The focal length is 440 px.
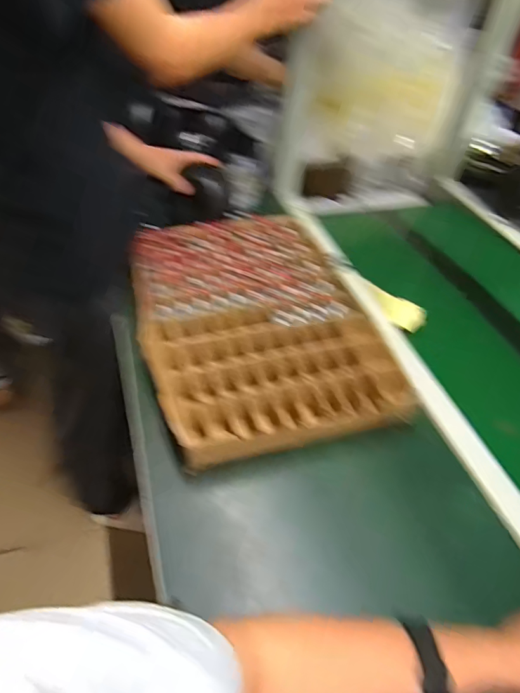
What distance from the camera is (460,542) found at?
0.461 meters

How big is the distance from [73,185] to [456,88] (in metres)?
0.884

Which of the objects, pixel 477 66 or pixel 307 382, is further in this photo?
pixel 477 66

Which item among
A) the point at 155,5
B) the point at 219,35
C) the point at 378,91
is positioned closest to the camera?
the point at 155,5

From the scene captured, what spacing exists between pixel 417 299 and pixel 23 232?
2.715ft

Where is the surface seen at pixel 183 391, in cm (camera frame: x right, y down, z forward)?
(-9.5, 5.7, 55.5)

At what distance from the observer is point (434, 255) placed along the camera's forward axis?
109.3 cm

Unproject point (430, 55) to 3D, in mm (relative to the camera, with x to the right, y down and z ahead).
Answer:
(390, -668, 1018)

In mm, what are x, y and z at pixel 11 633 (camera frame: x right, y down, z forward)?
(-95, 110, 170)

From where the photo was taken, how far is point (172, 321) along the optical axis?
645 millimetres

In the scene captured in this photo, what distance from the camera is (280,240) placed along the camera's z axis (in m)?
0.813

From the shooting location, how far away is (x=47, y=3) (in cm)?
55.4

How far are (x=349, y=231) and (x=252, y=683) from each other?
3.146ft

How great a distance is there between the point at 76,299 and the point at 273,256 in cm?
40.0

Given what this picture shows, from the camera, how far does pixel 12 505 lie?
5.531 ft

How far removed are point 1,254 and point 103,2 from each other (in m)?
0.392

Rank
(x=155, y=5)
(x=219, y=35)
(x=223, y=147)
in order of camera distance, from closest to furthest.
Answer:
(x=155, y=5) < (x=219, y=35) < (x=223, y=147)

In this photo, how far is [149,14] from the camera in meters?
0.525

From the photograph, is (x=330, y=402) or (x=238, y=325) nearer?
(x=330, y=402)

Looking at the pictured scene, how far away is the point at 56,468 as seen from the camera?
1.184 meters

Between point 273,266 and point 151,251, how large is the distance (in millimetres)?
207

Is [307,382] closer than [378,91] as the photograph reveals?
Yes

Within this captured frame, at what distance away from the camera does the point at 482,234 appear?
1.016m
